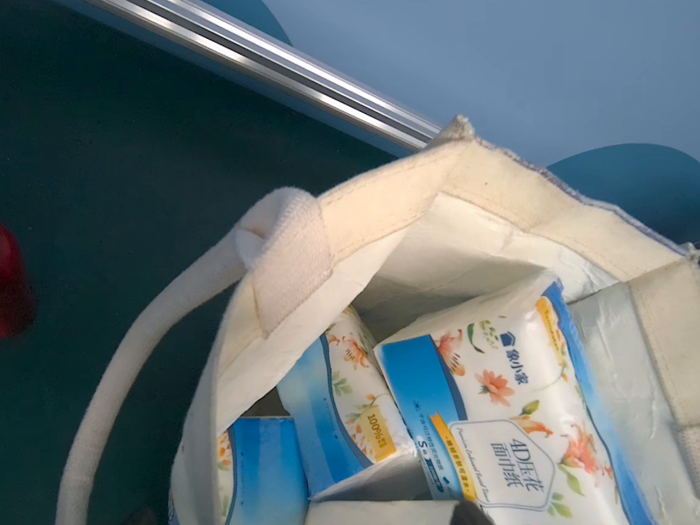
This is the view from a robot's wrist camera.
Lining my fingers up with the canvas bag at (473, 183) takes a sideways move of 73 mm right.
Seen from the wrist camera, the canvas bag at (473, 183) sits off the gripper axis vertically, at 41 mm up.
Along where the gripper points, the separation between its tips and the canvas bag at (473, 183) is 111 mm.
